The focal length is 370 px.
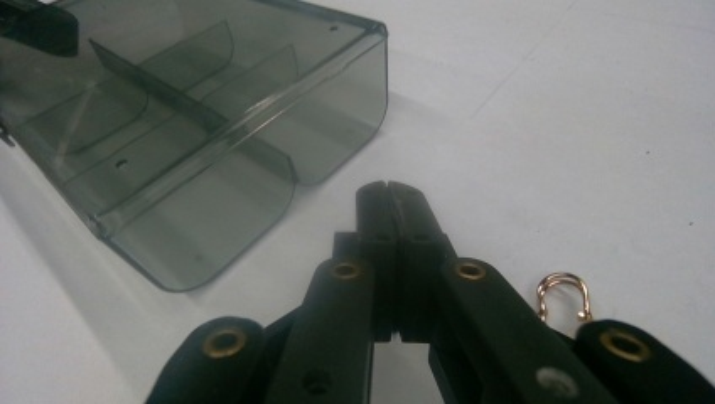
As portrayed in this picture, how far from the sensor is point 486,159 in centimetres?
15.8

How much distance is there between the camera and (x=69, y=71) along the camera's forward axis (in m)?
0.225

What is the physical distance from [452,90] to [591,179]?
81 mm

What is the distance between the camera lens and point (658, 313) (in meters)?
0.110

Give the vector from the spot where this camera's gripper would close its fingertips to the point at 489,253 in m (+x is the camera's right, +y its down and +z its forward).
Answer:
(0.038, 0.012, 0.016)

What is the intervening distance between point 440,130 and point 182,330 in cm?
13.4

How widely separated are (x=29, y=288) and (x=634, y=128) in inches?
10.14

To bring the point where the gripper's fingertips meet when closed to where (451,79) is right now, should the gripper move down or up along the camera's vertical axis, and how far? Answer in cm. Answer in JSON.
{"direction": "up", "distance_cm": 7.3}

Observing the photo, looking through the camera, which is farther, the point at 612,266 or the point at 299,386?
the point at 612,266

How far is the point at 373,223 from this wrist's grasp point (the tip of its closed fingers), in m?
0.025

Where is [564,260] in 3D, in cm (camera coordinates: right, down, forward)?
(7.1, 2.0, 12.4)

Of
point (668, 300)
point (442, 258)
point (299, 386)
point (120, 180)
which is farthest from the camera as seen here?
point (120, 180)

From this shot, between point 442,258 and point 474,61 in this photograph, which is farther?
point 474,61

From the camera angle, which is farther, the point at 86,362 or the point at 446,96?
the point at 446,96

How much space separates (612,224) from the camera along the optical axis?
131mm

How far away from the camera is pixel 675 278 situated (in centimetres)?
11.6

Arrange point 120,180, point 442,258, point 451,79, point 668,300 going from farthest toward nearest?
1. point 451,79
2. point 120,180
3. point 668,300
4. point 442,258

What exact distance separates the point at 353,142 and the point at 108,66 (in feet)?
0.577

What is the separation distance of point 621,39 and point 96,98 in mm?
311

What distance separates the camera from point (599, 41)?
210 millimetres

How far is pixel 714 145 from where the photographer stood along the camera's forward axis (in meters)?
0.150

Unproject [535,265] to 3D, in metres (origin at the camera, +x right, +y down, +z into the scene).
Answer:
(0.061, 0.022, 0.124)

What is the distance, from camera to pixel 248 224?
0.147 meters

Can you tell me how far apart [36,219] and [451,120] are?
0.195 meters

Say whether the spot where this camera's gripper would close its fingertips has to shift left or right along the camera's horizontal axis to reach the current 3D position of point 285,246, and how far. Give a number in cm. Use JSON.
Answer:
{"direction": "left", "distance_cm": 3.6}

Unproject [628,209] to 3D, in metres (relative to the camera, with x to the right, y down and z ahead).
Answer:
(0.100, 0.003, 0.134)

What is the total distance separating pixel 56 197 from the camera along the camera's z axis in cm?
17.0
